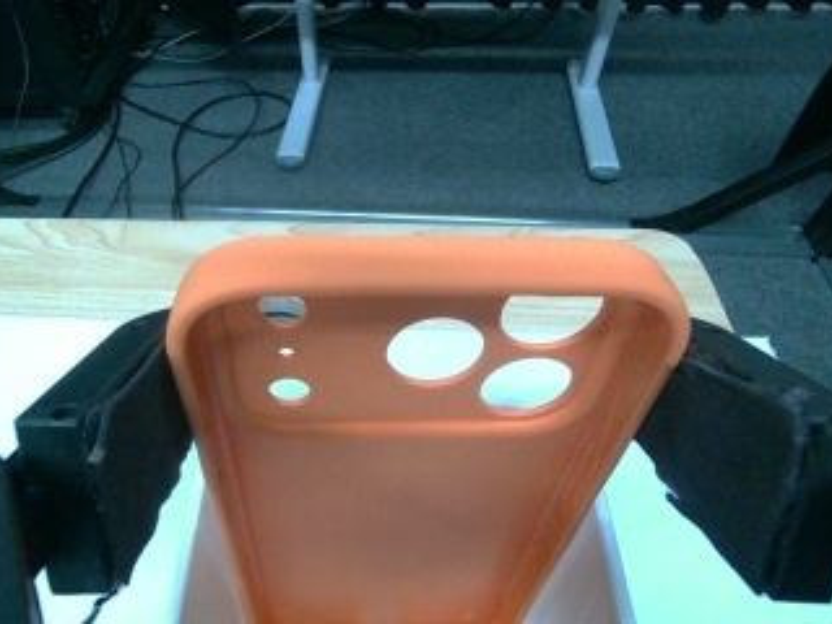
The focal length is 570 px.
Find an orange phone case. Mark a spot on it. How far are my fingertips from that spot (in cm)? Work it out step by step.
Where the fingertips would meet: at (399, 344), depth ≈ 11.2 cm
Orange phone case: at (404, 487), depth ≈ 10.2 cm
Ahead = object depth - fingertip depth = 10.2 - 11.2 = -1.0 cm
Right of the fingertips ≈ 0.0 cm
Down from the fingertips ≈ 2.5 cm
Total distance = √(ahead² + right² + down²) = √((-1.0)² + 0.0² + 2.5²) = 2.7 cm
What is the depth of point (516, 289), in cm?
7.0
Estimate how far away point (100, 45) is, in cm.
156.4
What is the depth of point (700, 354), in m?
0.08
